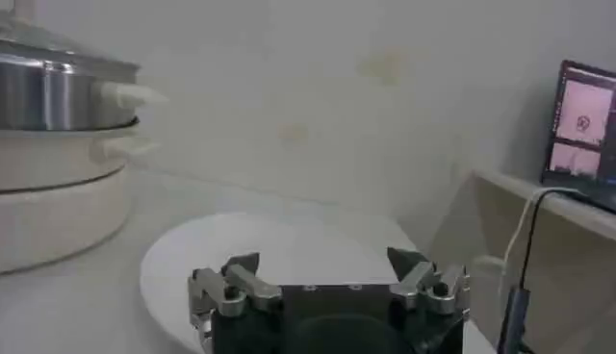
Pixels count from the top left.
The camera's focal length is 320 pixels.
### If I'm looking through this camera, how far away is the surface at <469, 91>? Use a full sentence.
Measured from the camera, the surface at <469, 91> is 26.6 inches away.

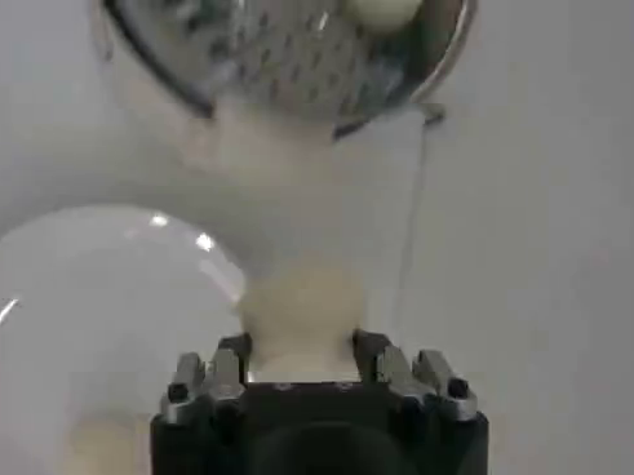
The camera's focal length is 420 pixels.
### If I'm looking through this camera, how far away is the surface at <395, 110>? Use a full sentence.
Measured from the camera, the surface at <395, 110> is 13.0 inches away.

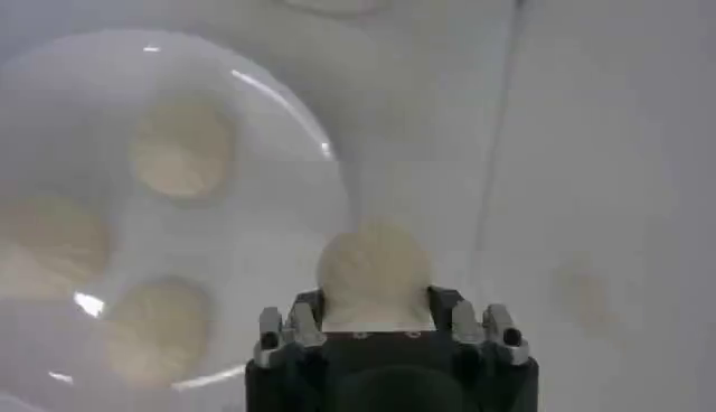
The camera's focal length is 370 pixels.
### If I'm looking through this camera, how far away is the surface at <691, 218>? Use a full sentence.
Measured from the camera, the surface at <691, 218> is 10.6 inches away.

